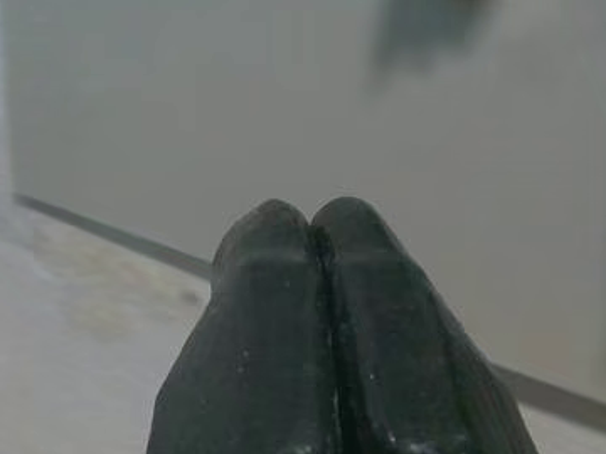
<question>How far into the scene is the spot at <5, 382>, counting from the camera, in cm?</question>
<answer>31.7 centimetres</answer>
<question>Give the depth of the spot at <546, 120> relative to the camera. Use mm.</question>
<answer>157 millimetres</answer>
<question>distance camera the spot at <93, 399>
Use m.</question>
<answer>0.286 metres</answer>
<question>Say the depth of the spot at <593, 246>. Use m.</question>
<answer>0.162 metres</answer>
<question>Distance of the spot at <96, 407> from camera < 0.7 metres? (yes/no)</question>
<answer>yes</answer>
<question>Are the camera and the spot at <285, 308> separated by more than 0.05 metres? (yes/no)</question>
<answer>yes</answer>
